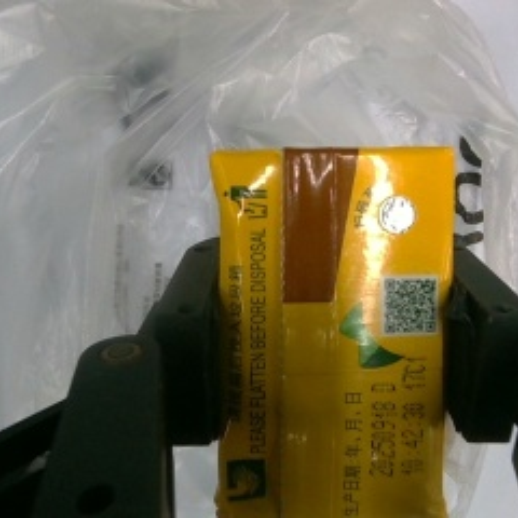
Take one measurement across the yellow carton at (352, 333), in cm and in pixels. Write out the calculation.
Physical size ≈ 3.7 cm
Opposite edges: (225, 333), (439, 333)
Size in pixels = 439 - 225 = 214 px
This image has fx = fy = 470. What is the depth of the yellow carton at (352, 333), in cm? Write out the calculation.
Distance = focal length · physical size / size in pixels = 470 · 3.7 / 214 = 8.1 cm
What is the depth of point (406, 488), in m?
0.083
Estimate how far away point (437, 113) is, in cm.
23.6
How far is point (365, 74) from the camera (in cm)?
22.3
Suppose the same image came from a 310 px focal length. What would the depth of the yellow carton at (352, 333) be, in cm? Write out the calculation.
Distance = focal length · physical size / size in pixels = 310 · 3.7 / 214 = 5.4 cm
